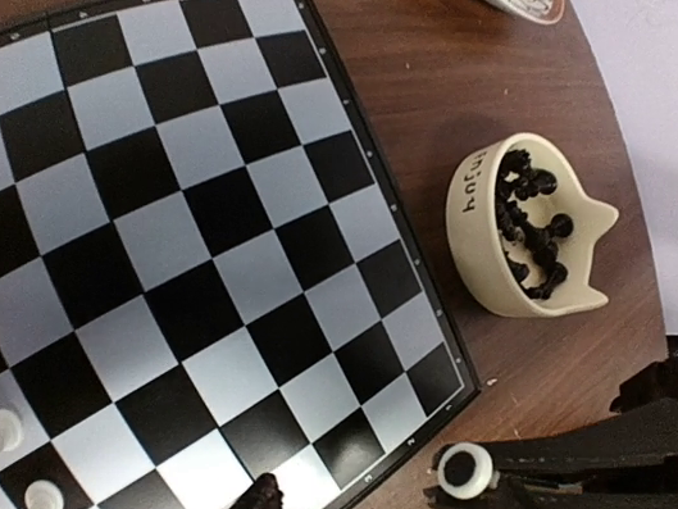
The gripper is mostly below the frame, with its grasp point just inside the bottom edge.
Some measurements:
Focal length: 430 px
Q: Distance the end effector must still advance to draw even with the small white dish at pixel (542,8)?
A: Approx. 37.2 cm
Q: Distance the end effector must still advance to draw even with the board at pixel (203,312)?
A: Approx. 8.1 cm
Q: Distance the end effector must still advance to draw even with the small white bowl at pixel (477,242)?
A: Approx. 17.5 cm
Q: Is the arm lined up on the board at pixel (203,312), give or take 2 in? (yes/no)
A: No
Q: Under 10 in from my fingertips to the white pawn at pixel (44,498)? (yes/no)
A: Yes
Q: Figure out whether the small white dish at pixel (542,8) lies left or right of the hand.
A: Right
